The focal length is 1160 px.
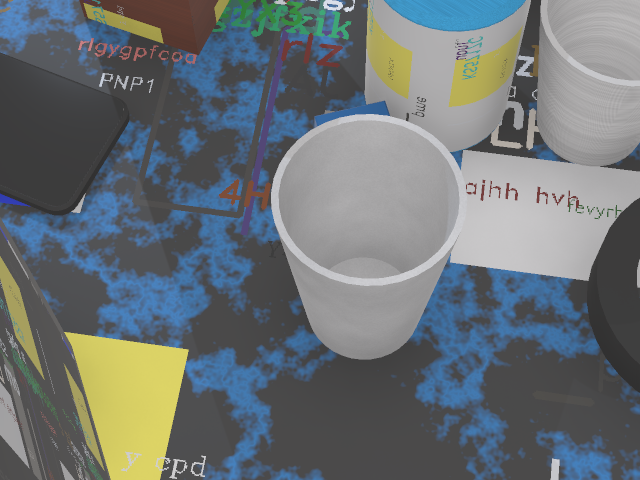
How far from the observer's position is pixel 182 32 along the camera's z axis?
606 mm

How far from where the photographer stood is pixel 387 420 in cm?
52.7

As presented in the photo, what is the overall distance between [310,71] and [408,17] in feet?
0.408

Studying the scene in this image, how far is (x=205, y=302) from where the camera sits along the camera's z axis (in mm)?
555

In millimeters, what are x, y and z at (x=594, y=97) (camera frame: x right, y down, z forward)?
(123, -64, 519)

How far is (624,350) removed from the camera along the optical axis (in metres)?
0.517

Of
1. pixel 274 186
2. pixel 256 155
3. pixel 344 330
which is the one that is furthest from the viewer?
pixel 256 155

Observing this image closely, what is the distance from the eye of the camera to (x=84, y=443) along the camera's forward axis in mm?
355

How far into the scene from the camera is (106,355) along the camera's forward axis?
54.4 cm

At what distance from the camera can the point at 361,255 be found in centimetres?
55.9

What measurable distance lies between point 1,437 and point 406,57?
34.4 centimetres

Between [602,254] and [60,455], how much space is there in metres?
0.319

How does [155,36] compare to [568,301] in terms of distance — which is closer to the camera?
[568,301]

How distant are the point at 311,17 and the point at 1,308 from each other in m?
0.390

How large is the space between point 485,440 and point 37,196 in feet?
0.811

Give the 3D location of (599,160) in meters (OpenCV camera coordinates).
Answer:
(0.140, -0.040, 0.579)

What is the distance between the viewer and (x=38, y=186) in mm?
576

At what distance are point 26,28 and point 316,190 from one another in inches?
8.88

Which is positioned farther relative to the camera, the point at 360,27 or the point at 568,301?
the point at 360,27

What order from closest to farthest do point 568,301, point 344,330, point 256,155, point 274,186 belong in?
point 274,186
point 344,330
point 568,301
point 256,155

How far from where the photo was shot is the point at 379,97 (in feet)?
1.869

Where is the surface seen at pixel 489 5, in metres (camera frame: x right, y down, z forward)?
(0.073, -0.100, 0.496)
